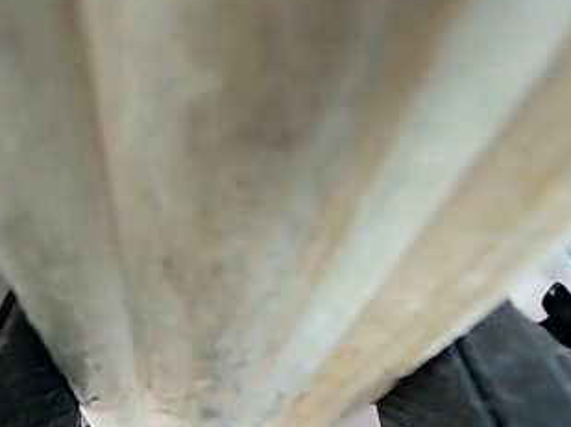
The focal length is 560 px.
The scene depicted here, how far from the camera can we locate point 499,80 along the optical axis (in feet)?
0.144

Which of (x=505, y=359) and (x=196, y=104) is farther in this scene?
(x=505, y=359)

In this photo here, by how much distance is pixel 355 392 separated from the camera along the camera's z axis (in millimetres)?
74

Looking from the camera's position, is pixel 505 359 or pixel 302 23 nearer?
pixel 302 23

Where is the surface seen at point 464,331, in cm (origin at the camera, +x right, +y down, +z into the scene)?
(1.9, 1.3, 6.6)

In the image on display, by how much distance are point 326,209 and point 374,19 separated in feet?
0.056

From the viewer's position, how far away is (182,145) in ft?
0.144

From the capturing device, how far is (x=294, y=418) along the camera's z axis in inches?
3.07

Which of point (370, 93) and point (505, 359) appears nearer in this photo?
point (370, 93)

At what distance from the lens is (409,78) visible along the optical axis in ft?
0.139

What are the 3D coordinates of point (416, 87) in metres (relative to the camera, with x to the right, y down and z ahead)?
(0.010, -0.009, 0.043)

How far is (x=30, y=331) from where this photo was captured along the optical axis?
6.2 cm

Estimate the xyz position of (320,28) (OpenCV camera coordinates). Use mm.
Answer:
(2, -13, 38)

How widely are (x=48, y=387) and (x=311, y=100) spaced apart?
0.164 ft

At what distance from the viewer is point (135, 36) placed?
0.038 m

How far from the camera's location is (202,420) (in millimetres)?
75

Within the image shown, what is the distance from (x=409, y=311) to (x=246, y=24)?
3.7 centimetres

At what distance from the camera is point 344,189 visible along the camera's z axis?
1.90 inches

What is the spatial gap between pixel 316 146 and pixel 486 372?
0.033 m
